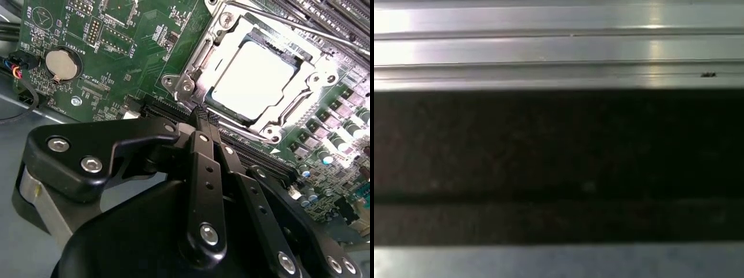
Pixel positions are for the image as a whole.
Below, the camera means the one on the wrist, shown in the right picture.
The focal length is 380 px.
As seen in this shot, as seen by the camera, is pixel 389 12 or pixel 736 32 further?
pixel 736 32

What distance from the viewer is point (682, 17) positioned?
215mm

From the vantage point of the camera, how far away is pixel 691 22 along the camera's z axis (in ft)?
0.706

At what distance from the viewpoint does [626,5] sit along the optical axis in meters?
0.211

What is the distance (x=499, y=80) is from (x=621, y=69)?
6.8 cm

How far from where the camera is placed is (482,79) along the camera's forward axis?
8.00 inches

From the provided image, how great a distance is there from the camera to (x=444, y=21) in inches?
7.94

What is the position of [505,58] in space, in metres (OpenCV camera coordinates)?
(-0.029, -0.044, 0.205)

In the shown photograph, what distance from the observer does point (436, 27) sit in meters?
0.201

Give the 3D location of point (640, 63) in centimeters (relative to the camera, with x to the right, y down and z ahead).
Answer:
(4.4, -4.1, 21.3)

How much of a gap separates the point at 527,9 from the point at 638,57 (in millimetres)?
67

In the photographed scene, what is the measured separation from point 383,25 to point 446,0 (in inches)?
1.49

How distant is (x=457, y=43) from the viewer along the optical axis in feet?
0.667

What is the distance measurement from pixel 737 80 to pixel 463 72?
5.96 inches

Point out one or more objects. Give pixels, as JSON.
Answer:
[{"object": "dark band", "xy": [528, 153]}]

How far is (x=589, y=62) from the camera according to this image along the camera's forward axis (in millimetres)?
210
